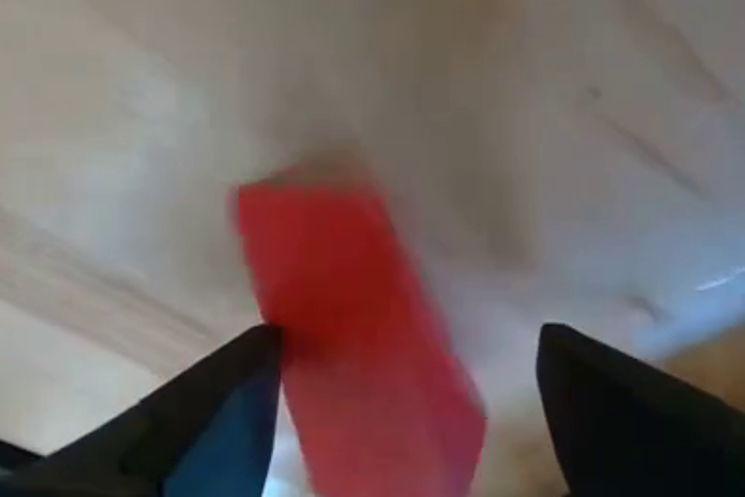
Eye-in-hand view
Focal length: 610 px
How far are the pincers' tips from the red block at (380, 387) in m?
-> 0.015 m
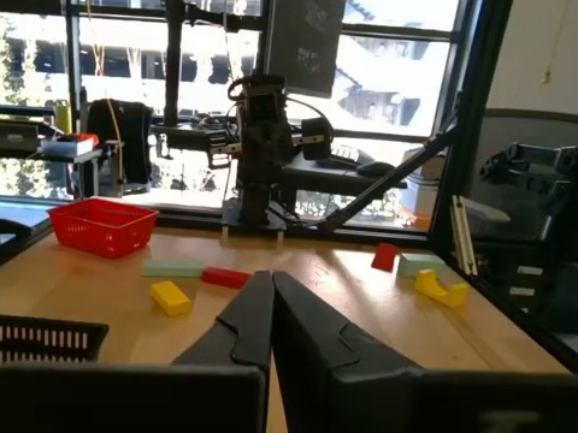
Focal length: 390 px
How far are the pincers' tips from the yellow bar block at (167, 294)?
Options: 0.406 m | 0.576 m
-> 0.406 m
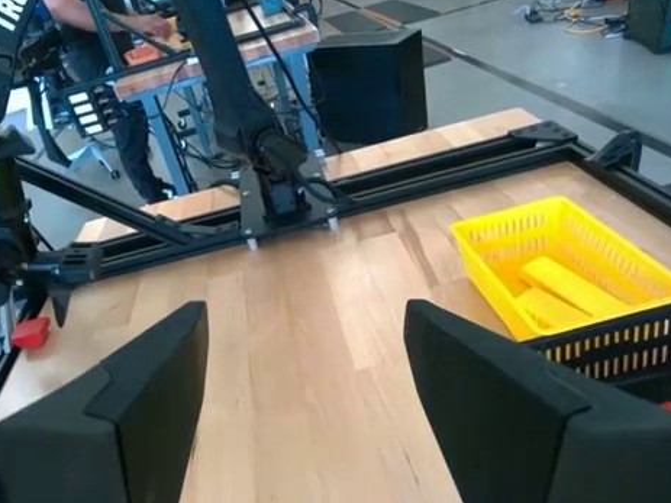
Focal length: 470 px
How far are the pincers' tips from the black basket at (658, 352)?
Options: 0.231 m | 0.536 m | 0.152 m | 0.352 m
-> 0.352 m
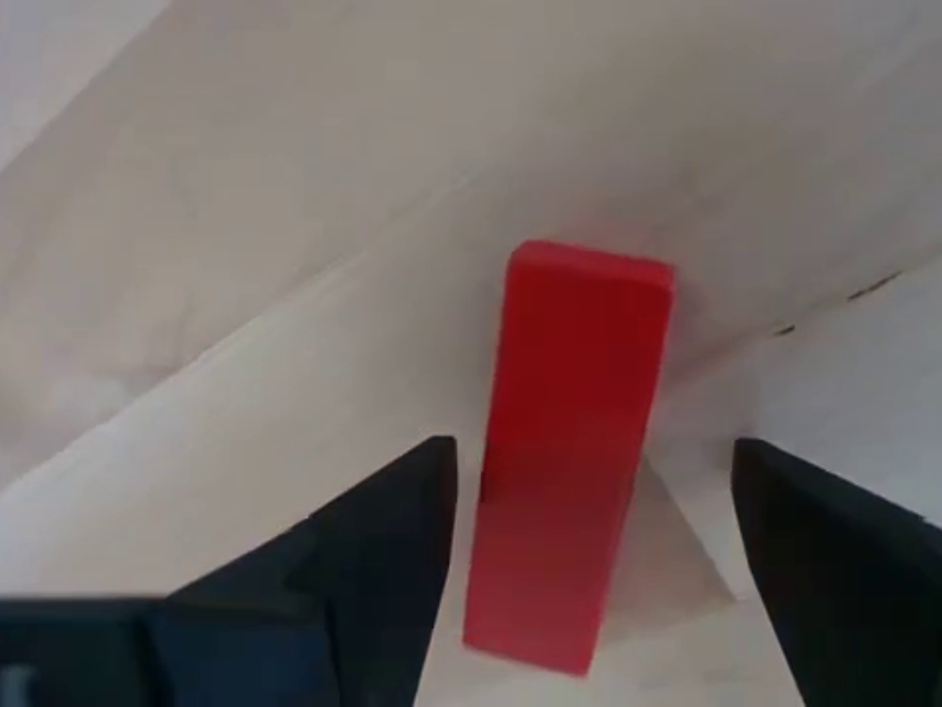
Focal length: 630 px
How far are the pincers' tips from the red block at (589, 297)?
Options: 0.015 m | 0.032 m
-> 0.032 m
